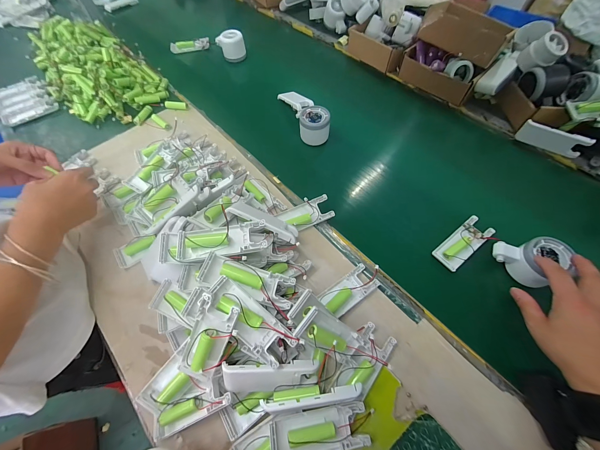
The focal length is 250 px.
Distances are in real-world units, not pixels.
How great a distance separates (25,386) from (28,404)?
21mm

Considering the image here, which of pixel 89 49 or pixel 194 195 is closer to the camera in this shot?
pixel 194 195

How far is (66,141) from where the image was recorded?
52.8 cm

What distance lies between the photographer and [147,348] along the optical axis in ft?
1.094

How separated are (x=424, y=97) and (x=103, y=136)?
0.730 metres

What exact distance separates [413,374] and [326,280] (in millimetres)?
155

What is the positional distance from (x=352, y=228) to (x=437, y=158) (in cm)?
52.2

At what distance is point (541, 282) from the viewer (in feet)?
1.076

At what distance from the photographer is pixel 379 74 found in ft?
2.180

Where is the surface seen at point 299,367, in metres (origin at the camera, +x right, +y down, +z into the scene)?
(-0.001, 0.152, 0.270)

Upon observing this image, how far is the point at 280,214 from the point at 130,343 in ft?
0.893

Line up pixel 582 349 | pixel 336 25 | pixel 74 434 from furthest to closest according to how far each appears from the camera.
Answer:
pixel 74 434 > pixel 336 25 > pixel 582 349

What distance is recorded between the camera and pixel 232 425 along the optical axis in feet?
0.929

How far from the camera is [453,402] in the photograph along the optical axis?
29.2 cm

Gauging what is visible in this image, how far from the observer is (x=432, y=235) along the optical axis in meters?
0.781

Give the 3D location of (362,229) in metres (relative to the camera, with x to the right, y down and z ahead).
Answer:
(0.268, 0.020, 1.090)

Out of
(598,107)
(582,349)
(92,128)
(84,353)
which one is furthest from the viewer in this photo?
(92,128)

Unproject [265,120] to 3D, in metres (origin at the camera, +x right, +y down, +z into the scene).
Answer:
(-0.152, -0.456, 1.106)

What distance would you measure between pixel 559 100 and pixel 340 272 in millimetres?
553

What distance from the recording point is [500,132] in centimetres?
53.5

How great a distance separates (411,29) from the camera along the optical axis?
0.584 metres

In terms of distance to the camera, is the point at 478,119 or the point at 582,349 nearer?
the point at 582,349
